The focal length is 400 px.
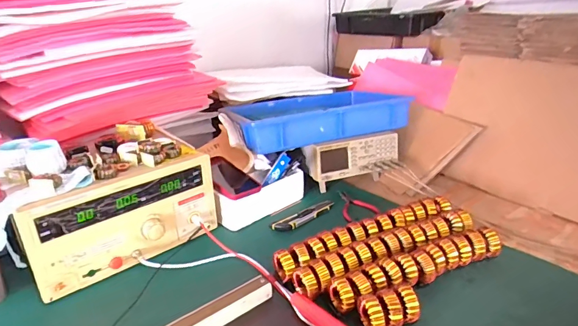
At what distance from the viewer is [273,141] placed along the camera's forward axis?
2.733 ft

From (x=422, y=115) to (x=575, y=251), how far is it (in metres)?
0.48

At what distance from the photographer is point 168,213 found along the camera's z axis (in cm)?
71.5

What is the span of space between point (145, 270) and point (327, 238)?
0.31 m

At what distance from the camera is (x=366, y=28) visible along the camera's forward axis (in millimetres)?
1495

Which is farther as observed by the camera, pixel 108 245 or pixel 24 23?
pixel 24 23

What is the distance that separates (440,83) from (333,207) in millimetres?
499

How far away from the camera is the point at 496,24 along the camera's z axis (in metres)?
0.89

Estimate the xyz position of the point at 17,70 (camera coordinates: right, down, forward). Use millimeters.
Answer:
(-481, -164, 702)

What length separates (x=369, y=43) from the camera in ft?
5.00

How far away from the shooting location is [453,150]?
2.903ft

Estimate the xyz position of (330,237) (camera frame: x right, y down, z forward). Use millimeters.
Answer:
(72, 131, 692)

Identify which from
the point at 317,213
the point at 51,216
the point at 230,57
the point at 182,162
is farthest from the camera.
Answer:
the point at 230,57

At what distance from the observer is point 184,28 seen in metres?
0.88

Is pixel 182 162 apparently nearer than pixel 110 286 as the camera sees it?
No

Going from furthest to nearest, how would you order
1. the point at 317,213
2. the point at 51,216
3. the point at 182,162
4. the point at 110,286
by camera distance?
the point at 317,213 > the point at 182,162 > the point at 110,286 > the point at 51,216

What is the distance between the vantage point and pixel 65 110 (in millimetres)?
823

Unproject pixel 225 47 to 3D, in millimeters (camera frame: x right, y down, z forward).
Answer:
(-283, -518, 1771)

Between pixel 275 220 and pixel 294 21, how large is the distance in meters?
1.07

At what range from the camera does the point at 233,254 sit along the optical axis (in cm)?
69.0

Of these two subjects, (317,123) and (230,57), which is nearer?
(317,123)

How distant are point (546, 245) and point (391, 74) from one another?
0.68m

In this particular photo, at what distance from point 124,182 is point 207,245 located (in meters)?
0.18
